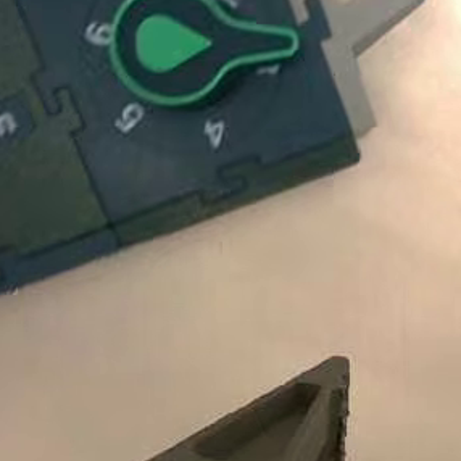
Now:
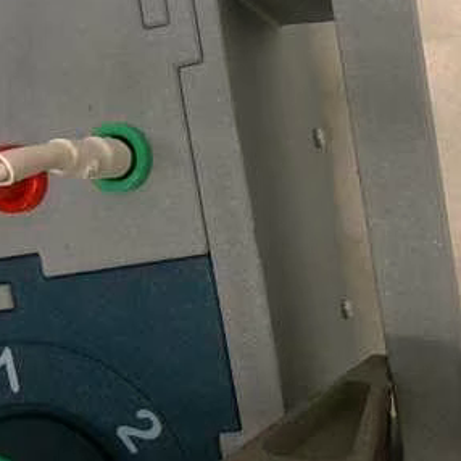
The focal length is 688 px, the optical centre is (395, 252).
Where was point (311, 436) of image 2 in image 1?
on the gripper
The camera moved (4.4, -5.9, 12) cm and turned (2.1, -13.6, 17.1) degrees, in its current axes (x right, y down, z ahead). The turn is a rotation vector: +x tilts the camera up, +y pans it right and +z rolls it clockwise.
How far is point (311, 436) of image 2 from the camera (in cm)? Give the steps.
In image 1: it moves with the camera, so can't triangulate
Depth by eye ≈ 9.4 cm
